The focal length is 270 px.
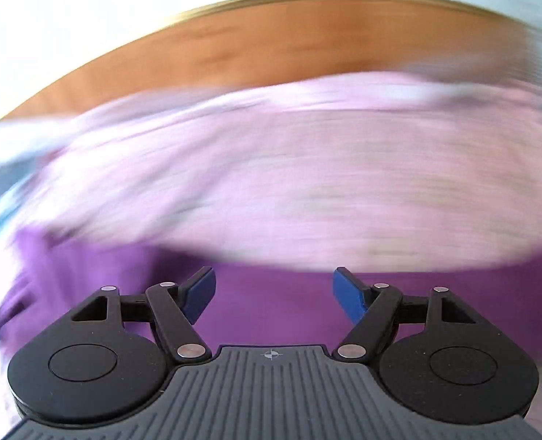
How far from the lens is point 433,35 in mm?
398

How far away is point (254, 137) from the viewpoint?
41.7 cm

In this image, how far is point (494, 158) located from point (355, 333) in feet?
1.401

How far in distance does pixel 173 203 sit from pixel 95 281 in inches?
5.94

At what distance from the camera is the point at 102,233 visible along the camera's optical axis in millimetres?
347

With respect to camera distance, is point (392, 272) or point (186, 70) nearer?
point (392, 272)

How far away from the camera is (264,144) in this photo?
1.321 feet

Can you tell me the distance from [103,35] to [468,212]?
70.5cm

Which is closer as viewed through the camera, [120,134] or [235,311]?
[235,311]

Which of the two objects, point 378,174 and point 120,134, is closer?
point 378,174

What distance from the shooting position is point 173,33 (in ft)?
1.344

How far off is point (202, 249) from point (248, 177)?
0.395 ft

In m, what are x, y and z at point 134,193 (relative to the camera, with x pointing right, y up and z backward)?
(-0.213, 0.041, -0.388)

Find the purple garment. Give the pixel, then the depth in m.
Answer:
(268, 309), 0.244 m

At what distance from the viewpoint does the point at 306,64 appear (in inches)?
18.83

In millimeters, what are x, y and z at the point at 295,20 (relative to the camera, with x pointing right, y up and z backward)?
(47, 369, -405)

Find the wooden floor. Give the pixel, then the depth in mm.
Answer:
(268,47), 448 mm

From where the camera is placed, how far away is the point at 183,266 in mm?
291

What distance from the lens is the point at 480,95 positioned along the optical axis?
419mm
